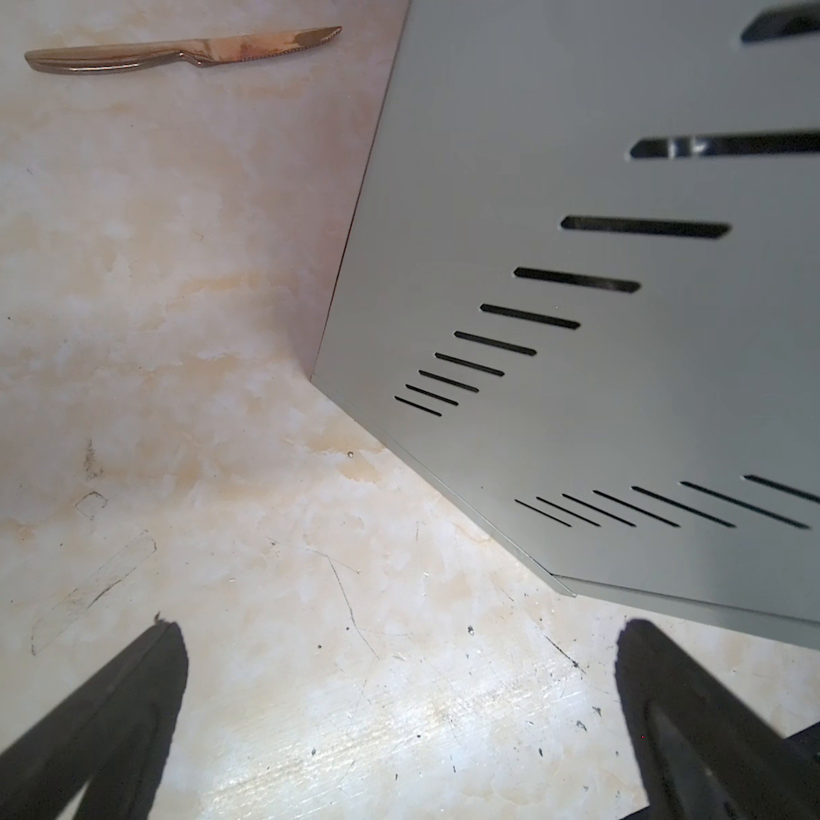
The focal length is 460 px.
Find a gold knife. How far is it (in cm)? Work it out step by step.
Pixel: (254, 46)
Opposite edges: (30, 65), (327, 42)
Size in pixels = √((327 - 30)² + (65 - 42)²) = 298 px
Real size ≈ 20.1 cm
Depth = focal length × real size / size in pixels = 460 × 20.1 / 298 = 31.0 cm
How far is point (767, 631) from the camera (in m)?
0.168
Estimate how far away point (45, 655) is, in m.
0.226
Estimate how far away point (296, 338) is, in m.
0.297
